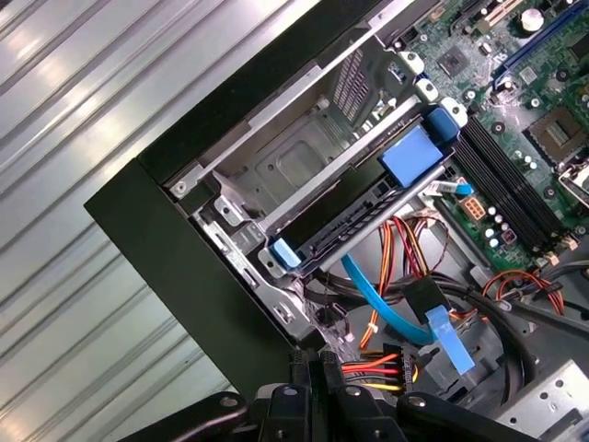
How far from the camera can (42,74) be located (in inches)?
13.71

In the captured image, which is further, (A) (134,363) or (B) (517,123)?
(A) (134,363)

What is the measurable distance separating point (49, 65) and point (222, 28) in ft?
0.563

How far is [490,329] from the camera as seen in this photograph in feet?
0.939

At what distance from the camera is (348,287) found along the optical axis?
0.899 feet

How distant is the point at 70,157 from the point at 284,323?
0.297 metres

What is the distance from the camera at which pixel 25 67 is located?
348 millimetres

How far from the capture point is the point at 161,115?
1.146ft

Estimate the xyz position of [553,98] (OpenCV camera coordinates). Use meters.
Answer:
(0.234, -0.116, 0.326)

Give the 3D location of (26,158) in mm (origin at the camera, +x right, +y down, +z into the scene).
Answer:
(-262, -65, 351)

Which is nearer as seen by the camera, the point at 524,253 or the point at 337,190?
the point at 337,190

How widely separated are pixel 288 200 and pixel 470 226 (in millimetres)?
213

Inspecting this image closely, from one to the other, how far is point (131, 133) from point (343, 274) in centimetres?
24.6

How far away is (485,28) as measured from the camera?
1.036 feet

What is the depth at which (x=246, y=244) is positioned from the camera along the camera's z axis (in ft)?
0.634

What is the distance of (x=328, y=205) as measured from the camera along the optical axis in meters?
0.193

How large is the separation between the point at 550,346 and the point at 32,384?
453mm

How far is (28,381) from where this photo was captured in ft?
1.161

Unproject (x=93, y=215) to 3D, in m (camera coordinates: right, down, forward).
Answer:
(-0.098, -0.005, 0.175)

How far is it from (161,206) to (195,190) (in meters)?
0.018

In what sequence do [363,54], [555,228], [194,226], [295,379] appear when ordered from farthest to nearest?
[555,228] → [363,54] → [194,226] → [295,379]

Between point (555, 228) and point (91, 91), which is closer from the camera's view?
point (555, 228)

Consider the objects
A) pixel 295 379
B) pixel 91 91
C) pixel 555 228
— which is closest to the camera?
pixel 295 379
